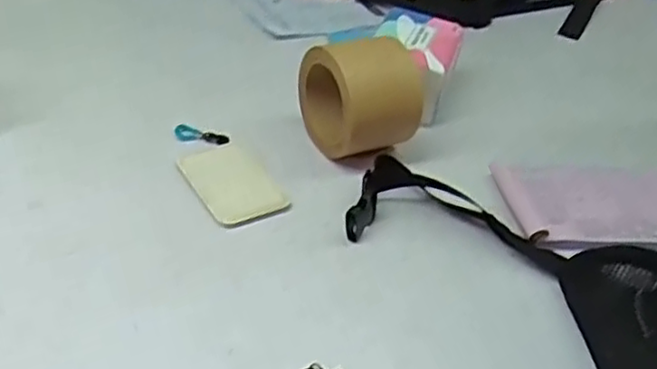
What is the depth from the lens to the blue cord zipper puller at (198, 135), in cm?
67.5
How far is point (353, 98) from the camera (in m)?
0.632
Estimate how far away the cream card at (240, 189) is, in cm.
62.8
